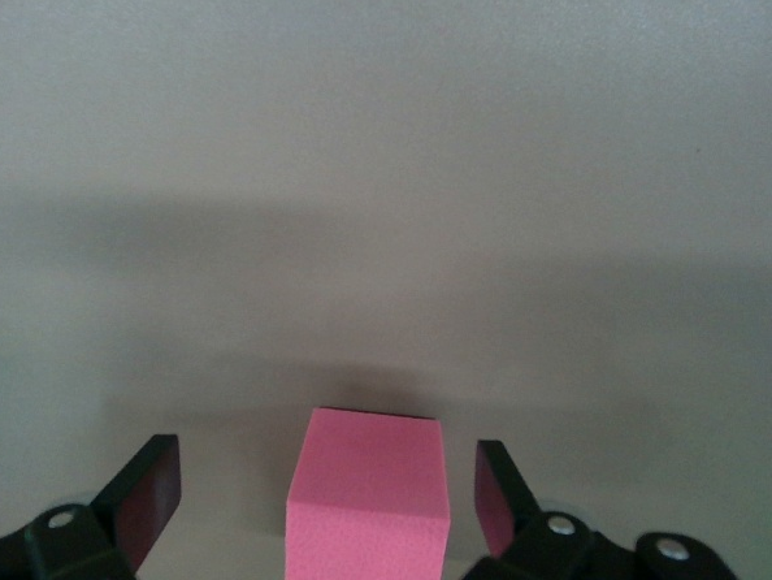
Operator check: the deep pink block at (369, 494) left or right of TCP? right
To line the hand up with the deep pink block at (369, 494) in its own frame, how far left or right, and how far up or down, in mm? right 14 millimetres / down 23 millimetres
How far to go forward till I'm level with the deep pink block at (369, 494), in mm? 22 millimetres
